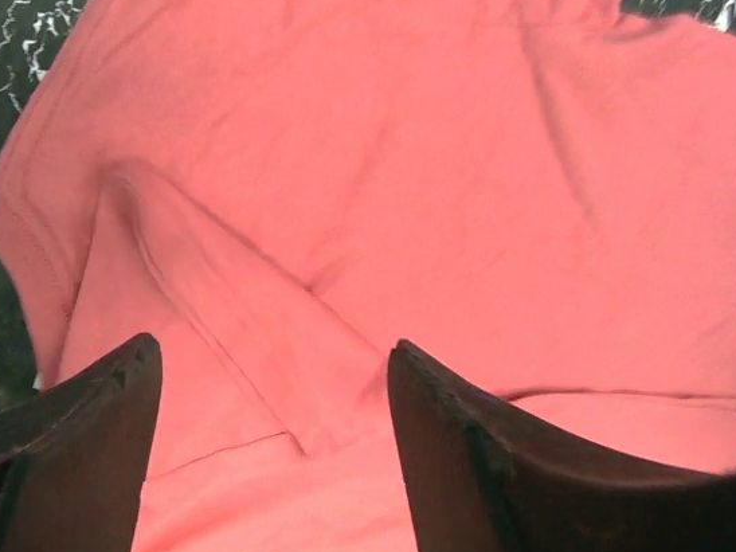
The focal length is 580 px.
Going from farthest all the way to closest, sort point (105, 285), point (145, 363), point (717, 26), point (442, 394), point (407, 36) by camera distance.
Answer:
point (717, 26), point (407, 36), point (105, 285), point (145, 363), point (442, 394)

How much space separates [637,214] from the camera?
0.354m

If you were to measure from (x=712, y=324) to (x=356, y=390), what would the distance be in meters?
0.238

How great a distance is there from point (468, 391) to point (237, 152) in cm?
19.1

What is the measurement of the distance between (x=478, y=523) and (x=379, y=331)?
0.230 meters

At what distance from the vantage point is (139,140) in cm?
24.5

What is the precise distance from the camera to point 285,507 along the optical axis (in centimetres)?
32.3

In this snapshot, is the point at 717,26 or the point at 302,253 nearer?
the point at 302,253

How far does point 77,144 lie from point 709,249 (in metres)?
0.362

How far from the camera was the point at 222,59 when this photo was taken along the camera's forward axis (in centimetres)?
24.9

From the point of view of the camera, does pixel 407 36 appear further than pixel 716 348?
No

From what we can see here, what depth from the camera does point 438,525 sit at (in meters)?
0.106

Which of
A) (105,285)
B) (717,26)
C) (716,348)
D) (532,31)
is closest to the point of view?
(105,285)

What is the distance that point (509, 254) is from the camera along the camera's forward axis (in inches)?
13.03

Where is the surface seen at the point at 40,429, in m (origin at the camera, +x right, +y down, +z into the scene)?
(-0.048, 0.022, 0.078)

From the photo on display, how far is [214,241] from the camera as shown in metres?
0.268

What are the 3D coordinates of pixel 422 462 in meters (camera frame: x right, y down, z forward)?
(0.010, 0.037, 0.117)

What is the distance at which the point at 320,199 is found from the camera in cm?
28.4

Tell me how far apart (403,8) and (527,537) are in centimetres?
25.5

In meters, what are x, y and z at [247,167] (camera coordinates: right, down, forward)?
(-0.056, -0.051, 0.267)

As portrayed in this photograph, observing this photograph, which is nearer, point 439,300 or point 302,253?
point 302,253

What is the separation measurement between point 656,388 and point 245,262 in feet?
0.919

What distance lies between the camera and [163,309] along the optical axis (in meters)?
0.268
